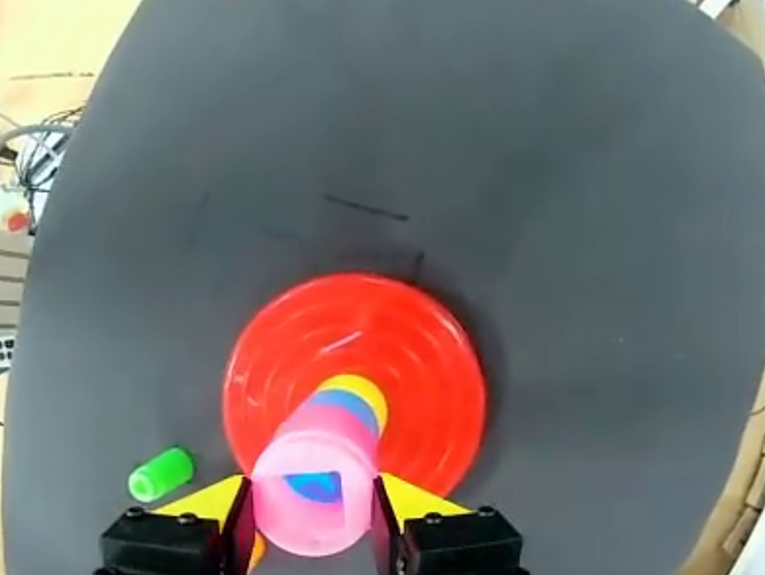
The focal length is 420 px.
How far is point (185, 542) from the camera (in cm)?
7.5
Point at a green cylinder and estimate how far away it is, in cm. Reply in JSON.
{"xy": [173, 470], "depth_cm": 27.4}
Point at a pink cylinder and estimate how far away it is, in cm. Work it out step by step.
Position in the image: (320, 440)
Edge pixels: (254, 470), (372, 489)
Size in the image = √((372 − 254)² + (489 − 470)²) = 120 px
Real size ≈ 3.3 cm
Distance = focal length × real size ÷ size in the image = 420 × 3.3 ÷ 120 = 11.6 cm
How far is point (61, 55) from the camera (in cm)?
119.3
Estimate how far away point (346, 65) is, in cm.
26.6
